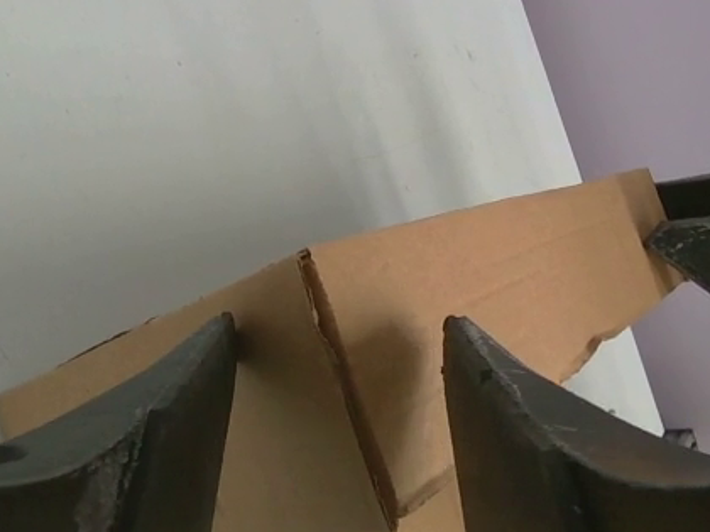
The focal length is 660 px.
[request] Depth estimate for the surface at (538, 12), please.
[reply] 80.4 cm
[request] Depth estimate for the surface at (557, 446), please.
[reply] 7.8 cm
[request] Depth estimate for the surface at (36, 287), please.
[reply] 27.3 cm
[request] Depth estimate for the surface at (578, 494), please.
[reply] 6.6 cm
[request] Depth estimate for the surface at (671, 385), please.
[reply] 83.0 cm
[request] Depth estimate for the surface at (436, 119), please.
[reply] 54.6 cm
